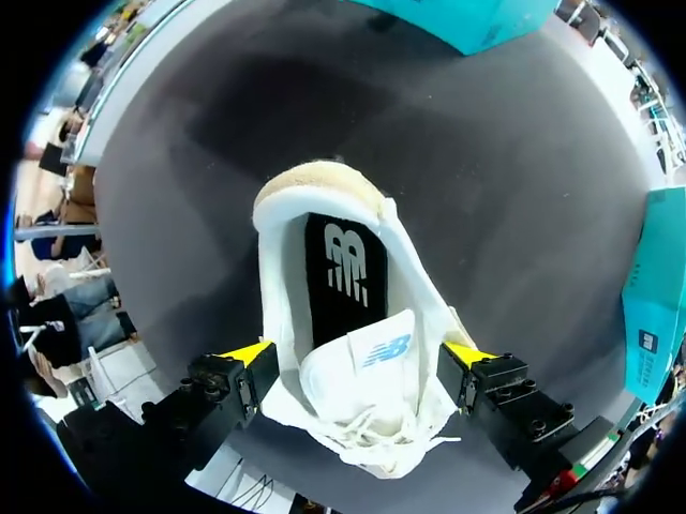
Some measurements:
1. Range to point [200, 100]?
Around 19.4 cm
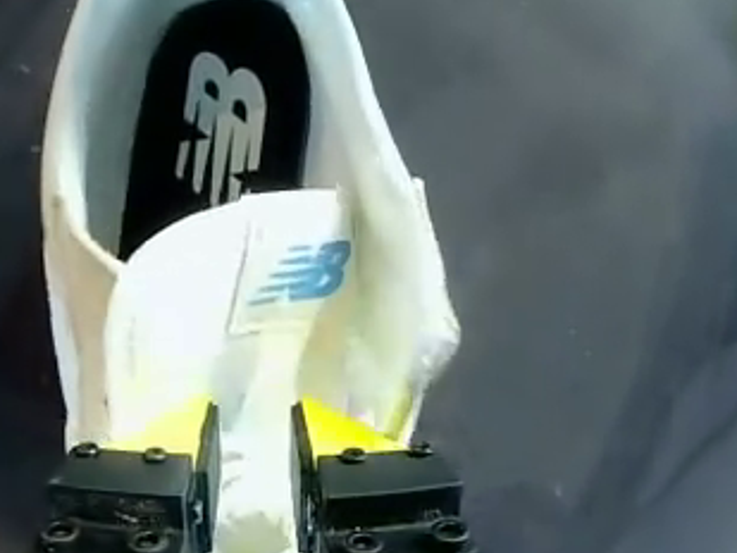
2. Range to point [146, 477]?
Around 7.3 cm
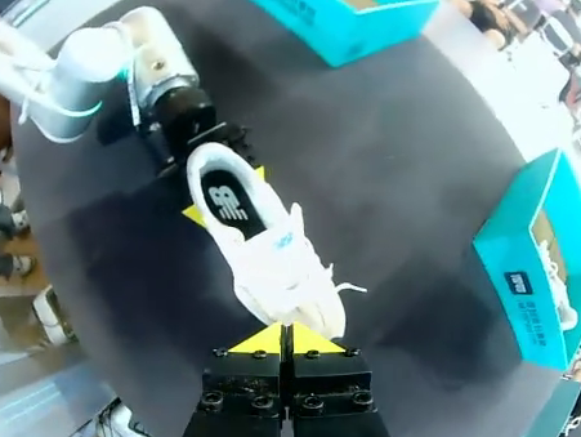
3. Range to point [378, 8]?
Around 32.8 cm
